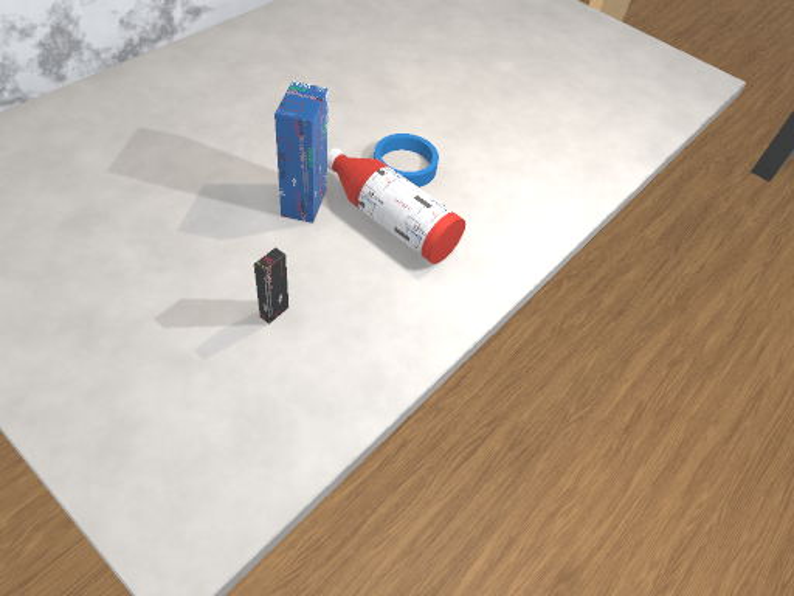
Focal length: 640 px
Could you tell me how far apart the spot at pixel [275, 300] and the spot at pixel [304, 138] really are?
190 millimeters
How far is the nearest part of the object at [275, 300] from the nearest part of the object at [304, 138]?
135 millimeters
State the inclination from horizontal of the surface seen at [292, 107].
1°
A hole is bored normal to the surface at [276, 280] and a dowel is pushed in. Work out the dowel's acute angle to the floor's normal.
90°
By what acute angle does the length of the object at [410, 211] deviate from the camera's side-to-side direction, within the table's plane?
43°
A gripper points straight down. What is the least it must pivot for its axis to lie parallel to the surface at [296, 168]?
0°
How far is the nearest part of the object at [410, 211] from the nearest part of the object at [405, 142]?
16 millimeters
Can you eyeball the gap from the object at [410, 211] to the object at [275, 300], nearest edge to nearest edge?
163 millimeters
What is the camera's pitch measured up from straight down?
38°
